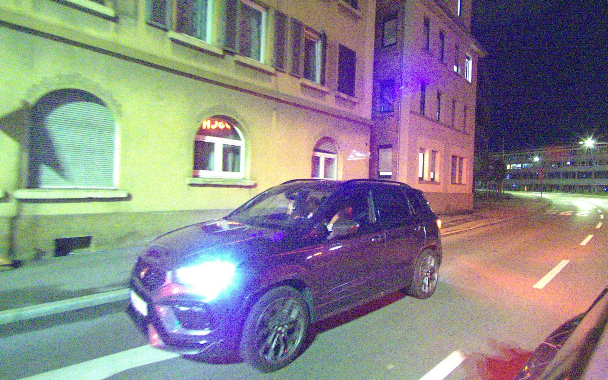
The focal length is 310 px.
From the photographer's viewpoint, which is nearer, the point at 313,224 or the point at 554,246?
the point at 313,224

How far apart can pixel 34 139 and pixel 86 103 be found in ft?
3.56

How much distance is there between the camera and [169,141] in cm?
702

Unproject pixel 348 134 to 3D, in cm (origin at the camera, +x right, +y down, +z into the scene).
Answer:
(176, -180, 1142)

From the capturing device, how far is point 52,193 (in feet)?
18.2

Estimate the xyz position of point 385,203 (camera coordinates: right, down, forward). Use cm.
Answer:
(103, 20, 377)

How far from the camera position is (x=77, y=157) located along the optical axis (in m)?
6.03

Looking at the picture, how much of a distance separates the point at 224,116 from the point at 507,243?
327 inches

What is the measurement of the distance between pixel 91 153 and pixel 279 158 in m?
4.62

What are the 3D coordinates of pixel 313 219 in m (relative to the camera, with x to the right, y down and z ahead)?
(0.20, 0.48, 4.66)

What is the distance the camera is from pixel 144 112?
6648mm

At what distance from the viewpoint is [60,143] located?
5836mm

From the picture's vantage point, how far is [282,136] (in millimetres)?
9298

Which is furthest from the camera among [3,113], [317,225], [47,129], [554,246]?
[554,246]

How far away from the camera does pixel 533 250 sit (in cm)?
766

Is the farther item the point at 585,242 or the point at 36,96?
the point at 585,242

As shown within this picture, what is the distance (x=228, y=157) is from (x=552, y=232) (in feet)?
37.0

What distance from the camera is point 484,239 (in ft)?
30.5

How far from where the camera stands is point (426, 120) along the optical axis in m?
15.6

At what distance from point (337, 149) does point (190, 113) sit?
18.4 feet

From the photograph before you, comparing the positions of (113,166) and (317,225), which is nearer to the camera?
(317,225)

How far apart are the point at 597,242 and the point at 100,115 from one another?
42.9 ft

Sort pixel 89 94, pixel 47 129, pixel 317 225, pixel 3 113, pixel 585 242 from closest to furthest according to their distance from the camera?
pixel 317 225
pixel 3 113
pixel 47 129
pixel 89 94
pixel 585 242
